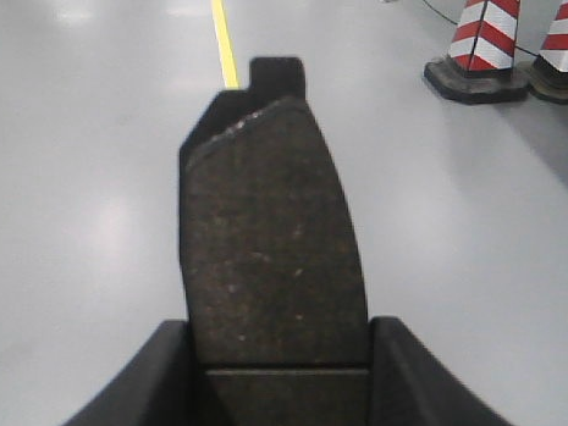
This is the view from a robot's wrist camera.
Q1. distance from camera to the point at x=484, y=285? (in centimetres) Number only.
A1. 158.5

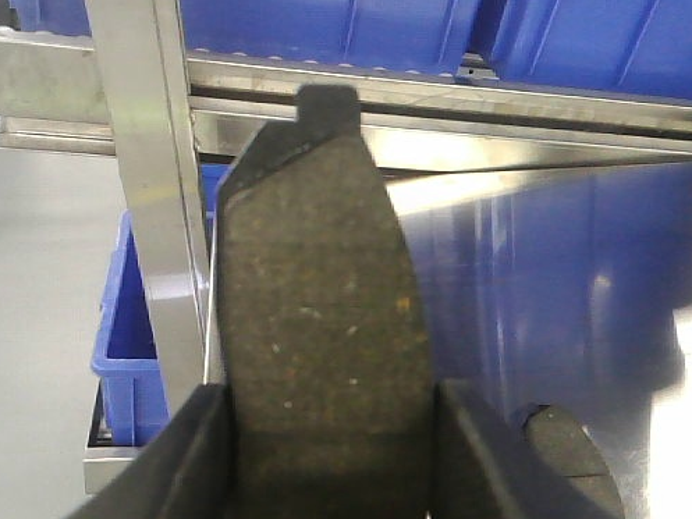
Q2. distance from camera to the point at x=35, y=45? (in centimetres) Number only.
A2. 55.2

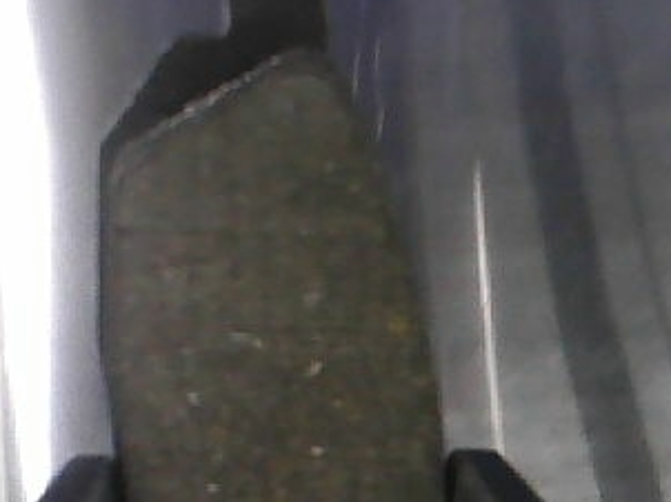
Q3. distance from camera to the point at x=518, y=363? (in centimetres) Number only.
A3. 26.7

